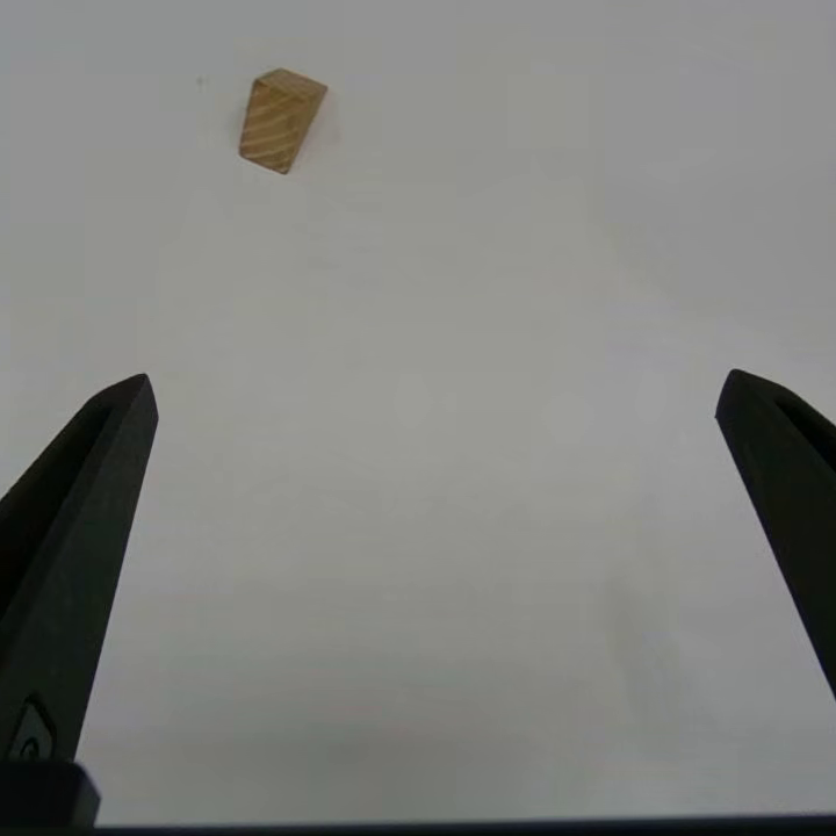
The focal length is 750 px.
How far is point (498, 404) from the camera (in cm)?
32.7
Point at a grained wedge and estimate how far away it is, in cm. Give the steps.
Pixel: (282, 121)
Opposite edges: (256, 164), (296, 73)
Apparent size = √((296 - 256)² + (164 - 73)²) = 99 px
Actual size ≈ 4.3 cm
Depth = focal length × actual size / apparent size = 750 × 4.3 / 99 = 32.6 cm
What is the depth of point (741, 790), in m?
0.307
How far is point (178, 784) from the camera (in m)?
0.299
